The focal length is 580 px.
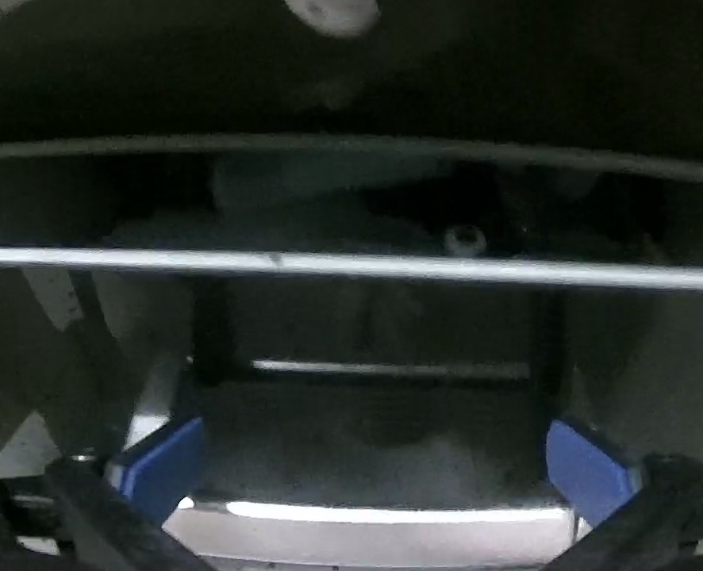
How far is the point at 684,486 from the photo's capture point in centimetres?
7.8

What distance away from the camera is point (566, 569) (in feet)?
0.200

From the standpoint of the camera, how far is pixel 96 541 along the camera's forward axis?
6.6cm

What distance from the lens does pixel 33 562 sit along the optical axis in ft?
0.181

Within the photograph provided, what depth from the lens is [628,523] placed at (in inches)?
2.78
